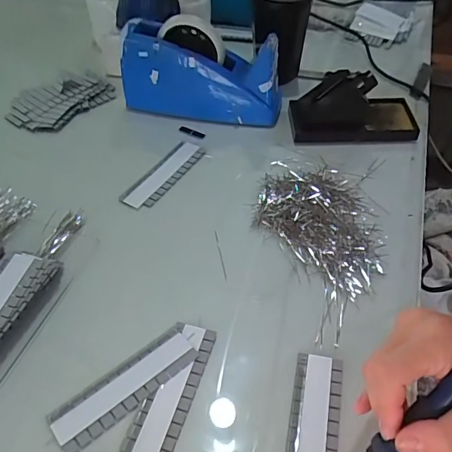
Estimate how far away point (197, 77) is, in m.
0.569
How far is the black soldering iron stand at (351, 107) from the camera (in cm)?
58.4
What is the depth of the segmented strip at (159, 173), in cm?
54.5
